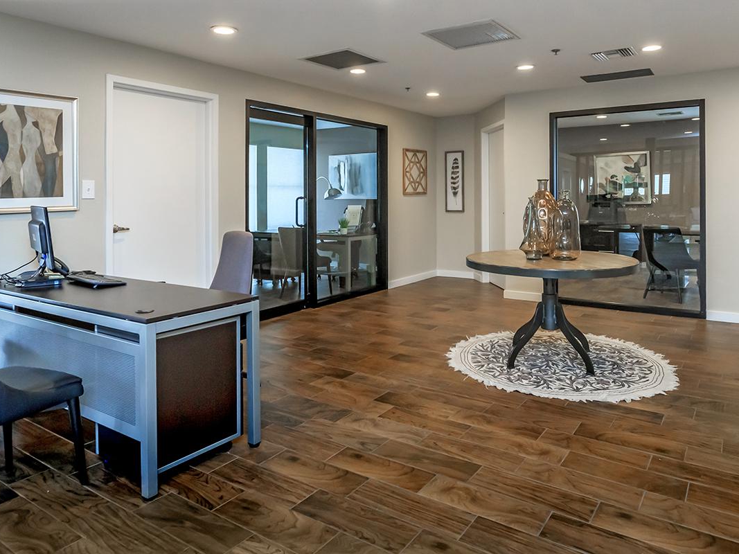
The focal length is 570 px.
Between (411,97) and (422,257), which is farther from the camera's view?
(422,257)

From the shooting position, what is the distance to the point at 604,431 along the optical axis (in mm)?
2885

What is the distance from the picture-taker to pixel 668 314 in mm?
5799

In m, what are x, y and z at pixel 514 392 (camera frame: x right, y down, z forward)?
(0.88, 0.71, 3.46)

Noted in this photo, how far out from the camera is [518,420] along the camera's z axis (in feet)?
9.98

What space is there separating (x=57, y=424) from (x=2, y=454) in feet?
1.26

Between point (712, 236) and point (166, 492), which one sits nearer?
point (166, 492)

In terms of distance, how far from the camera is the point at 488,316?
5.71 meters

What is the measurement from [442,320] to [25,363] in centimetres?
362

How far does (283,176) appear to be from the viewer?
588 cm

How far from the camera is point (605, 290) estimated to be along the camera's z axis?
20.3ft

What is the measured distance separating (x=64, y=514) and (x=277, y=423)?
1.09 m

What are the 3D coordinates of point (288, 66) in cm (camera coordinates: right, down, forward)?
(-73, -189, 513)

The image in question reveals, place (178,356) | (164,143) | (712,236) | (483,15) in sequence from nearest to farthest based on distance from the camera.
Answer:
(178,356) → (483,15) → (164,143) → (712,236)

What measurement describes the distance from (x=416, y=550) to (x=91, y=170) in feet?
11.6

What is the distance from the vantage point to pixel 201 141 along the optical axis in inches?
197

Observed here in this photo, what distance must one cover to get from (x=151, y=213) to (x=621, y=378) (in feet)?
12.3

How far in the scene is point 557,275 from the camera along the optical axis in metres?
3.45

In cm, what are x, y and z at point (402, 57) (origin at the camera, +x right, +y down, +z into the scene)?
(29, -188, 488)

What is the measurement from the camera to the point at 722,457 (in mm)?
2571

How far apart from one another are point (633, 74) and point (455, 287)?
3.31 metres

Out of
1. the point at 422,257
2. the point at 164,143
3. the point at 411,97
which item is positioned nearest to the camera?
the point at 164,143

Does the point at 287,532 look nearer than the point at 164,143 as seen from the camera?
Yes
